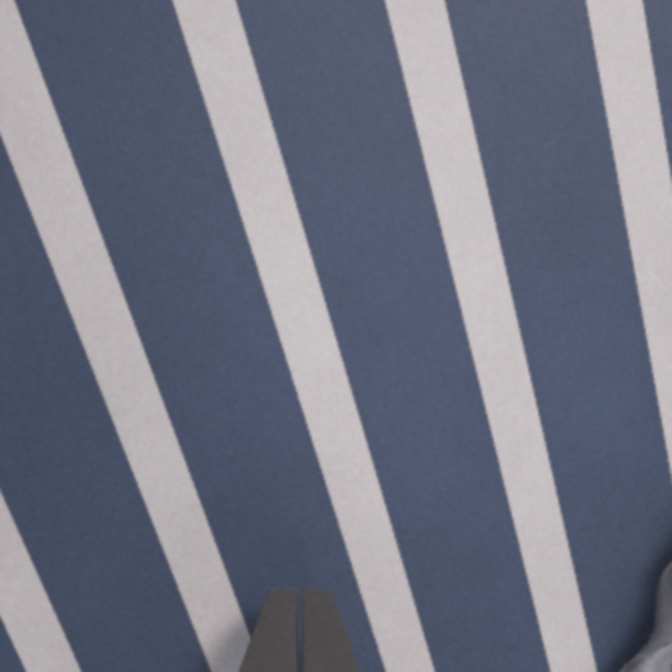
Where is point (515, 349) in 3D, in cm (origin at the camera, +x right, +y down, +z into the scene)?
(2.8, 0.2, 9.5)

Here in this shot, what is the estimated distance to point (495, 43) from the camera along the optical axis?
90 mm

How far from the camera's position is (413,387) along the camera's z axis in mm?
93

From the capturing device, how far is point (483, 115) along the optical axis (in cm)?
9.1

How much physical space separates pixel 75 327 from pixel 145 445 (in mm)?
20

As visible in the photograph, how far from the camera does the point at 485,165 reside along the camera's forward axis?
92mm

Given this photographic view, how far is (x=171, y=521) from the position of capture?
9.0cm

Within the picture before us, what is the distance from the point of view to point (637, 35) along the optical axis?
0.306ft

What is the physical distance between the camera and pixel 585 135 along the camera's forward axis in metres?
0.094

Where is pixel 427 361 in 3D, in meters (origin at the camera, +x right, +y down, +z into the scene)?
(0.014, 0.004, 0.093)

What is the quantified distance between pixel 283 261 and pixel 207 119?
2.2 cm

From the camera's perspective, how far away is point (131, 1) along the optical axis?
0.083 m

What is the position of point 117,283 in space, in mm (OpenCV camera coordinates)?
(-32, -7, 85)

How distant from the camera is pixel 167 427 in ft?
0.290
